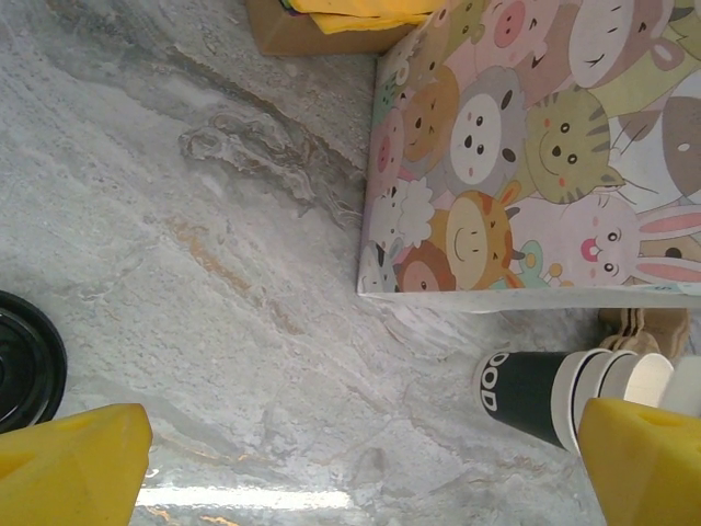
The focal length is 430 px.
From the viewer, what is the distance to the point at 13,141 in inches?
9.62

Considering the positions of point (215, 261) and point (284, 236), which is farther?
point (284, 236)

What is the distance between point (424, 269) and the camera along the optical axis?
27.7cm

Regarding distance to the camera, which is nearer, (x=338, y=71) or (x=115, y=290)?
(x=115, y=290)

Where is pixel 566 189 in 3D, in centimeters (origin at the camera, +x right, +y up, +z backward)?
(9.4, 3.3, -19.1)

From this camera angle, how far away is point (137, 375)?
268mm

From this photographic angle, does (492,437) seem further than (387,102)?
Yes

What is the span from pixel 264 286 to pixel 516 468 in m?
0.32

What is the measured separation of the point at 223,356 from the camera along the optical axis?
0.972ft

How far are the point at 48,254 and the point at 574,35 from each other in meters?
0.30

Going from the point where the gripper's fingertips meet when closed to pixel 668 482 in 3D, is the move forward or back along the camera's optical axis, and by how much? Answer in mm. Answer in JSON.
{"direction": "back", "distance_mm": 25}

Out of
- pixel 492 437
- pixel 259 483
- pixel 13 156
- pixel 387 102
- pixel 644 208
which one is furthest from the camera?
pixel 492 437

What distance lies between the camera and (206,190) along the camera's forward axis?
298mm

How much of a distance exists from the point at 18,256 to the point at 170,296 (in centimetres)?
8.5

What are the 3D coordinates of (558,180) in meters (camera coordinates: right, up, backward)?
(0.092, 0.038, -0.194)

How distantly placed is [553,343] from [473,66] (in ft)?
1.12

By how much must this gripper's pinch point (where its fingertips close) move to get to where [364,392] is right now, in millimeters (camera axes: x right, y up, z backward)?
(6, -70, -257)

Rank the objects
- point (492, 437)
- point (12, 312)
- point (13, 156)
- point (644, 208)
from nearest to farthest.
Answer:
1. point (644, 208)
2. point (12, 312)
3. point (13, 156)
4. point (492, 437)

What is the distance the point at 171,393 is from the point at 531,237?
237mm

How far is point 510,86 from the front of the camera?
221 millimetres

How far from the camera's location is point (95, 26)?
0.27 metres

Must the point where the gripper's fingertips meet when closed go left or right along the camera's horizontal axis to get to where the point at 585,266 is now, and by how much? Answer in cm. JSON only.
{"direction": "right", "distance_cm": 9.9}

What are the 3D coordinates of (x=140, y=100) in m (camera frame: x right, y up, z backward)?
(-0.141, 0.107, -0.280)

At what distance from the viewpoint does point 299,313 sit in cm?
32.7

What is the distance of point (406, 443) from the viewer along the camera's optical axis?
368 millimetres

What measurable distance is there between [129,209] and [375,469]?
0.27 metres

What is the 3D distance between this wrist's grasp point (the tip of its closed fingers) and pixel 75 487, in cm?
5.3
